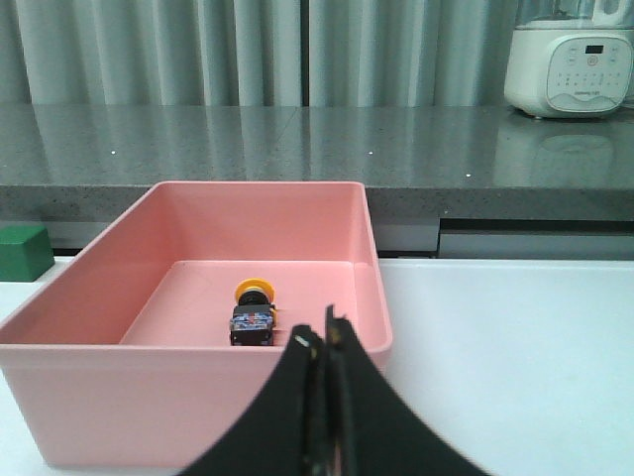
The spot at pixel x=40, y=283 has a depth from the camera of 558 millimeters.
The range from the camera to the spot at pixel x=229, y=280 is 554 millimeters.
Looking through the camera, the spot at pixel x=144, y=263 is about 507 millimeters away.
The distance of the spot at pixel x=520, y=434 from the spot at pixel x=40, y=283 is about 510 millimeters.
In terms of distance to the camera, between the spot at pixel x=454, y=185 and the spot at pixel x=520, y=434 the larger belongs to the spot at pixel x=454, y=185.
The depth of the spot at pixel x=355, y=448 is 66 millimeters.
